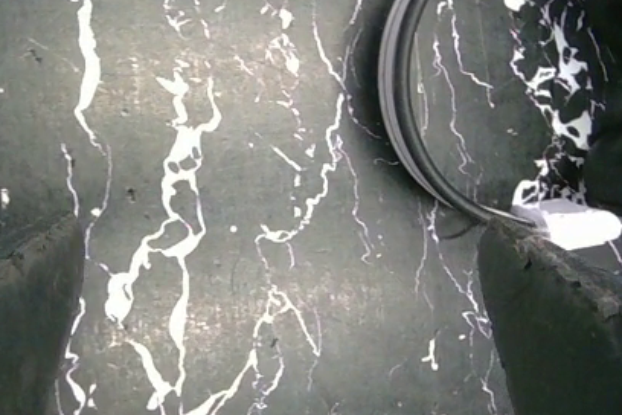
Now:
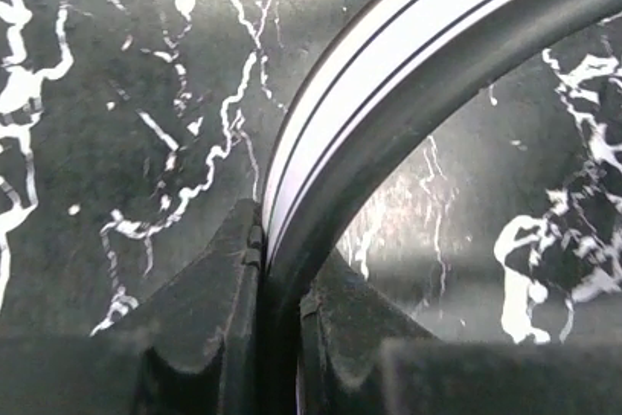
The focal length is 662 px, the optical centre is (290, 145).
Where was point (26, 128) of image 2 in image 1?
[192, 172]
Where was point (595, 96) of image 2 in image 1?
[548, 93]
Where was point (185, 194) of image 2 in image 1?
[310, 203]
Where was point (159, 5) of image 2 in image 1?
[276, 68]
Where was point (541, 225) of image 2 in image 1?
[536, 184]
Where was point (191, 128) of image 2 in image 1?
[308, 153]
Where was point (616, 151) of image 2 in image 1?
[568, 127]
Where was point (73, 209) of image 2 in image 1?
[233, 229]
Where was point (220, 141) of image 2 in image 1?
[328, 159]
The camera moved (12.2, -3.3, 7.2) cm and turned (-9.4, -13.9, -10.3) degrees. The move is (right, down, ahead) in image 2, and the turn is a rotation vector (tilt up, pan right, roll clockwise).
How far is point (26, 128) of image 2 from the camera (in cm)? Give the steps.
In image 1: (192, 172)
Lens distortion: small
With the camera's turn undone = (192, 172) rotated by (9.4, 13.9, 10.3) degrees = (359, 60)
Shift in x = 359 − 26 = 333 px
Pixels from centre = 359 − 290 = 69 px
Depth = (focal length × move right − pixels from centre × move ahead) ÷ shift = (662 × 12.2 − 69 × 7.2) ÷ 333 = (8076.4 − 496.8) ÷ 333 = 7579.6 ÷ 333 = 22.8 cm
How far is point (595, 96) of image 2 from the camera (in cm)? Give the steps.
In image 1: (548, 93)
Lens distortion: small
With the camera's turn undone = (548, 93) rotated by (9.4, 13.9, 10.3) degrees = (782, 37)
Shift in x = 782 − 595 = 187 px
Pixels from centre = 782 − 290 = 492 px
Depth = (focal length × move right − pixels from centre × move ahead) ÷ shift = (662 × 12.2 − 492 × 7.2) ÷ 187 = (8076.4 − 3542.4) ÷ 187 = 4534 ÷ 187 = 24.2 cm
